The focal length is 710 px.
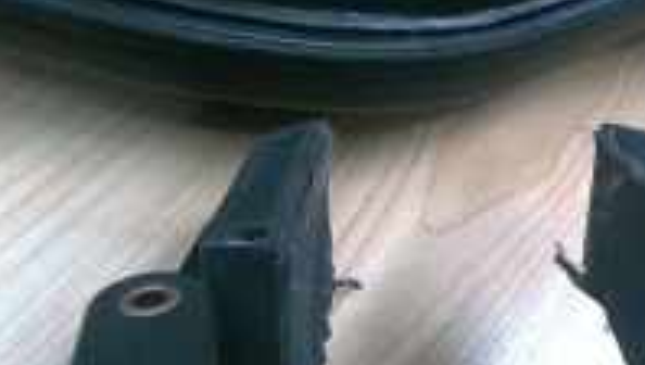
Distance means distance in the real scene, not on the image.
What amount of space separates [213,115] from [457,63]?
5.2 centimetres

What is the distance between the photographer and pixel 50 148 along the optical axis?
0.459ft

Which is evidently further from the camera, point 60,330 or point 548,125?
point 548,125

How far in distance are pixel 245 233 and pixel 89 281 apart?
6.2cm

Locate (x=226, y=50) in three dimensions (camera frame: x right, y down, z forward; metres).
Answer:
(-0.016, -0.022, 0.119)

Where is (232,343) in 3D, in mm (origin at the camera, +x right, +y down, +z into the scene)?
(-9, 17, 76)

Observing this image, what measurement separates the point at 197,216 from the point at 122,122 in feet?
0.09

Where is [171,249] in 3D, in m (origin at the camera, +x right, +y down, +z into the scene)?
(-0.027, 0.012, 0.133)

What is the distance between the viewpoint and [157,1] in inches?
4.67

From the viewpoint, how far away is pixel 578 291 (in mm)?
139

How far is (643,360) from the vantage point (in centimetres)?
8.2

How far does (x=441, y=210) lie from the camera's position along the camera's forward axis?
14.4cm

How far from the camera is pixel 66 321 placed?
12.4 cm

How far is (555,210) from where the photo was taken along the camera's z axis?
5.81 inches

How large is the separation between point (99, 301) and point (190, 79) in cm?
6.0

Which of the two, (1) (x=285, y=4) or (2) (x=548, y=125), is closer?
(1) (x=285, y=4)

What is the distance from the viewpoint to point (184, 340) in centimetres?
6.7

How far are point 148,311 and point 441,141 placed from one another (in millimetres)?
94

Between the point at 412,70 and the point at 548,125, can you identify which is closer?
the point at 412,70

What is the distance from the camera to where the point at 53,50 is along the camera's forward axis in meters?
0.12
